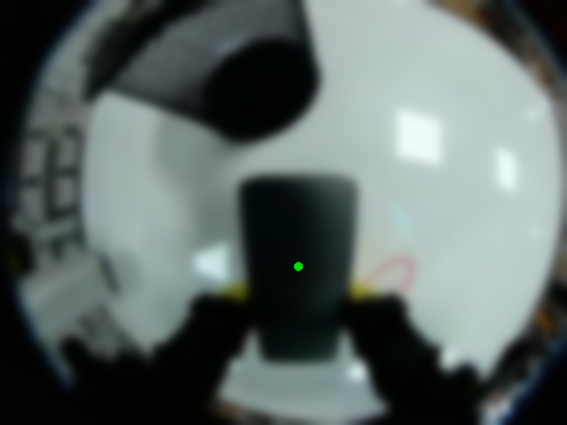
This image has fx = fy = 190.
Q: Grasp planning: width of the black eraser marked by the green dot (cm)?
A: 5 centimetres
